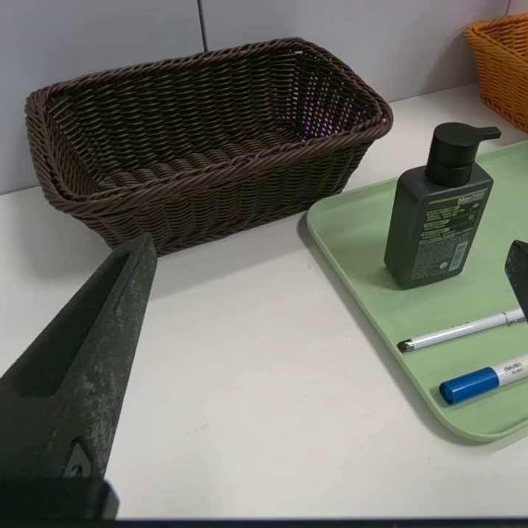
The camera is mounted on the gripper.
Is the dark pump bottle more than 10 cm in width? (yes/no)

no

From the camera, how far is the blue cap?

Close to 32.3 cm.

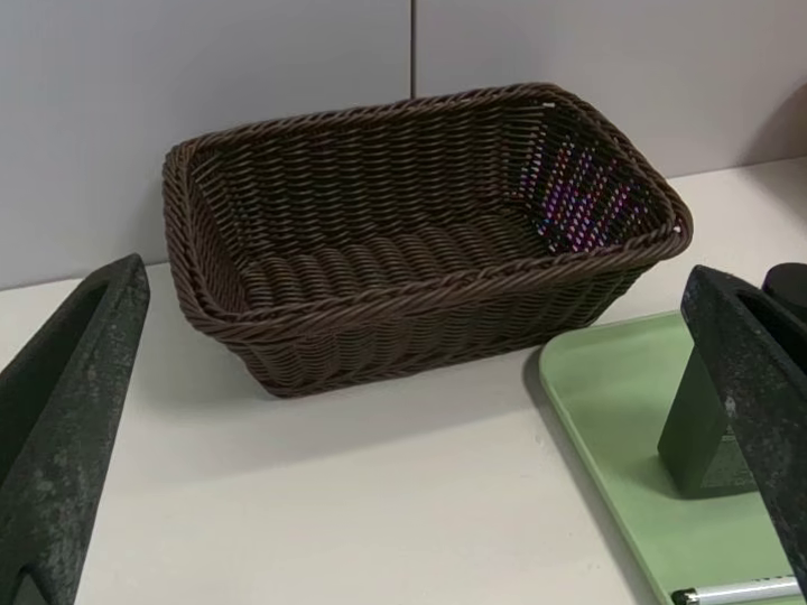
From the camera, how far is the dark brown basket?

Close to 56.2 cm.

